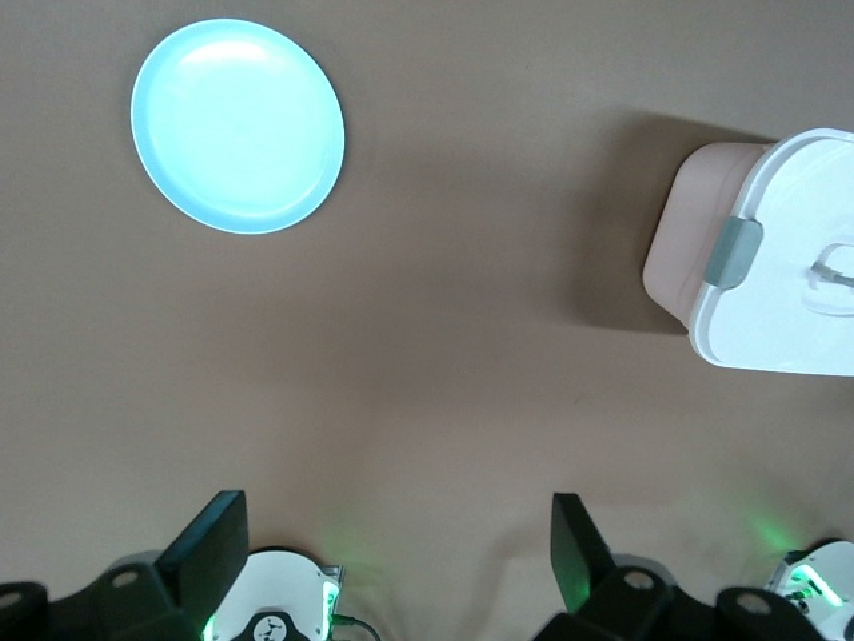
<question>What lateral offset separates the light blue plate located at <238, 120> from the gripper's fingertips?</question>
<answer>left by 16.9 cm</answer>
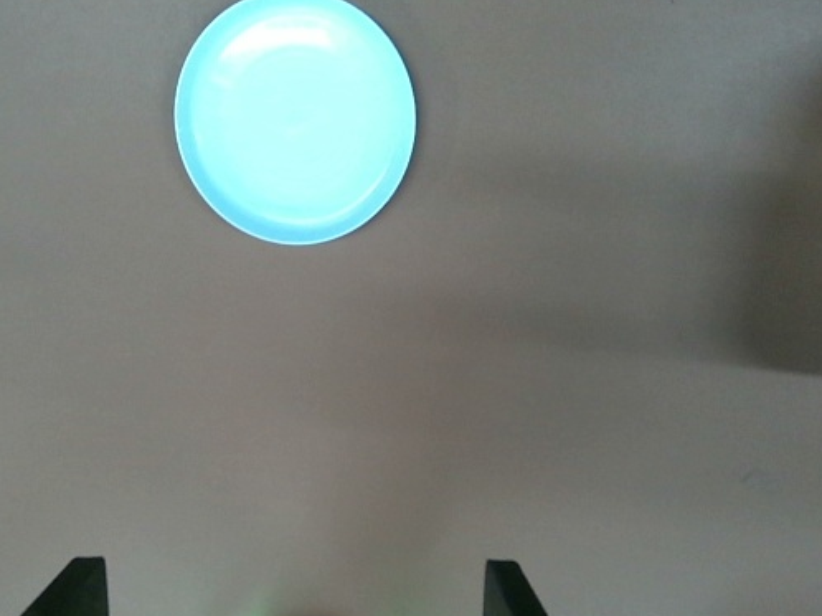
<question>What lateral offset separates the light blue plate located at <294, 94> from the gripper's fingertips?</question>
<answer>left by 2.2 cm</answer>
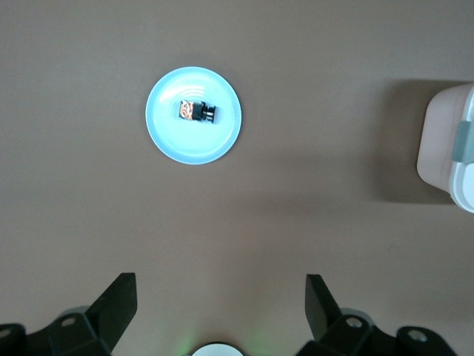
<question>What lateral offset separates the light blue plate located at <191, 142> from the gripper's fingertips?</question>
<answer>left by 8.7 cm</answer>
